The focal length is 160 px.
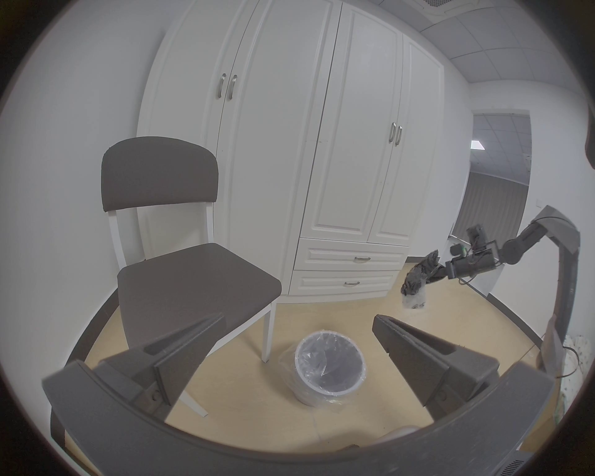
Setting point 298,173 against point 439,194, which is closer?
point 298,173

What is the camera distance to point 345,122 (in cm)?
59.8

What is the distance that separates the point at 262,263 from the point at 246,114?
67.1 cm

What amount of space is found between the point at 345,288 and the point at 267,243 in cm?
58.9

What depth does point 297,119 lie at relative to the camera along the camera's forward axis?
1.844ft

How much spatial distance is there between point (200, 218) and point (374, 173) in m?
0.847

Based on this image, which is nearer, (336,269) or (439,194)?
(336,269)

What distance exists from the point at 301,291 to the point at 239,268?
54.0 cm

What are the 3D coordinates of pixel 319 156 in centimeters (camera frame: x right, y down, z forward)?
(9.6, -35.3, 64.3)

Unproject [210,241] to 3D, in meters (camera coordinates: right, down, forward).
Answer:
(-0.347, 0.011, 0.598)

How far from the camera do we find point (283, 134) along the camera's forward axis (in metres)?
0.578

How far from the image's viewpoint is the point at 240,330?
35.0 centimetres

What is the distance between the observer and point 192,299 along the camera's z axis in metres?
0.312

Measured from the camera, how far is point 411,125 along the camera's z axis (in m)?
0.642

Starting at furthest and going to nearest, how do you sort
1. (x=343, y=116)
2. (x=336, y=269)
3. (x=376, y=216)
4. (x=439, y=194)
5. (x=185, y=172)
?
(x=439, y=194) → (x=336, y=269) → (x=376, y=216) → (x=343, y=116) → (x=185, y=172)

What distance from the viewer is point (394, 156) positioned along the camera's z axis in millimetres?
701

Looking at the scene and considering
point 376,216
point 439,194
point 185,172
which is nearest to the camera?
point 185,172

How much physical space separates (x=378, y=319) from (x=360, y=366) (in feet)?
1.690

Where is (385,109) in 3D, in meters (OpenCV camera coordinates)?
(0.435, -0.635, 0.591)

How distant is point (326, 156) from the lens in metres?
0.649

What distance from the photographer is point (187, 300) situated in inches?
12.06

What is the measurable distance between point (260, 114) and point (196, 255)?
577 millimetres

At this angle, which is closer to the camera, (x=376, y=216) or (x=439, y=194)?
(x=376, y=216)
